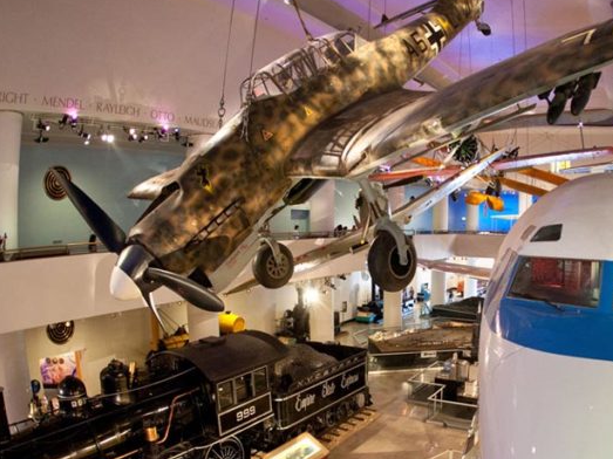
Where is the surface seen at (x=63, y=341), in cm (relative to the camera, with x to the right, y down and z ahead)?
(-807, 394, 1891)

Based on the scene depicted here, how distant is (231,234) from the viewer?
298 inches

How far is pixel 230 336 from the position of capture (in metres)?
12.8

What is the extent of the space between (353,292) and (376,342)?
10786 mm

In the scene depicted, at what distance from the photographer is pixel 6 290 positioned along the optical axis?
12.2 m

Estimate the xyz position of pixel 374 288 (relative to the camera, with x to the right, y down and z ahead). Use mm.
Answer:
(4150, 3591, 30471)

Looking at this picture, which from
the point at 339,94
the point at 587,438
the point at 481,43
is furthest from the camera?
the point at 481,43

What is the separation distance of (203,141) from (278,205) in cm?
901

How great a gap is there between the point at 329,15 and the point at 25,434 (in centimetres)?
1617

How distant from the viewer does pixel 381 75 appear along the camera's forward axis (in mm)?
9782

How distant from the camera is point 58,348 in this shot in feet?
61.6

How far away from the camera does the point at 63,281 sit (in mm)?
13059

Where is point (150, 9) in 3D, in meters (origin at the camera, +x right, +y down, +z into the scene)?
(-3.96, -5.72, 15.49)

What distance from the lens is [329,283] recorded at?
887 inches

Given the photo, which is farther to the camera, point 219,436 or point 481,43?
point 481,43

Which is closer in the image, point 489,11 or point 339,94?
point 339,94

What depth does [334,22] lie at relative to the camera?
800 inches

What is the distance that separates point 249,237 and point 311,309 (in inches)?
635

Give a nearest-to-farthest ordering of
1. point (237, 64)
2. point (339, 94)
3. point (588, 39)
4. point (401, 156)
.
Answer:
1. point (588, 39)
2. point (401, 156)
3. point (339, 94)
4. point (237, 64)

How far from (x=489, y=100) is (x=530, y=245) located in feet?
6.79

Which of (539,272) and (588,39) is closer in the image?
(539,272)

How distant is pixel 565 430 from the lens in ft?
9.39

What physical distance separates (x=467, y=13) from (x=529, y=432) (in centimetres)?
1090
